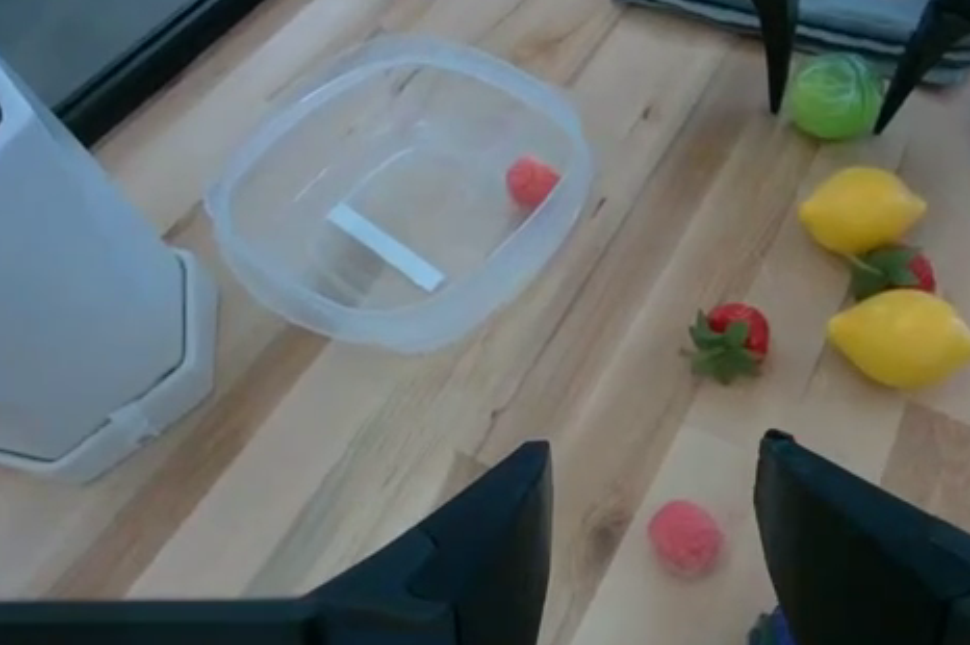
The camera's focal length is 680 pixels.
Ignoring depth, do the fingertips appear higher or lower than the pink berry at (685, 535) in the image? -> Higher.
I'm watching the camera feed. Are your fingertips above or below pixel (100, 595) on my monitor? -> Above.
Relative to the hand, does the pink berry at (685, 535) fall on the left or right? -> Right.
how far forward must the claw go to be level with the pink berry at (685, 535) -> Approx. 127 millimeters.
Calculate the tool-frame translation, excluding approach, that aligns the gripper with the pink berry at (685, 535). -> Right by 28 millimeters; down by 103 millimeters.
